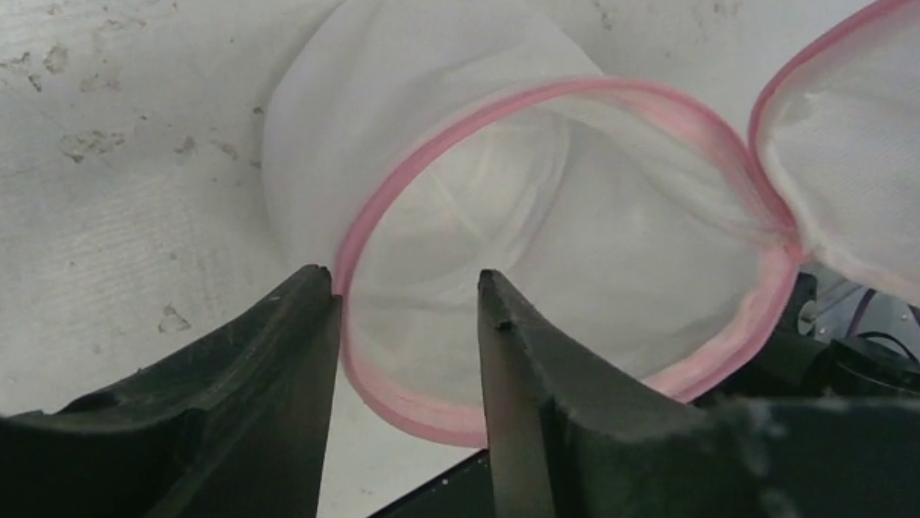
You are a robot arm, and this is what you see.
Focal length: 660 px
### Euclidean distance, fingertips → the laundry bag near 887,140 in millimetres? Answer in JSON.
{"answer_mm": 143}

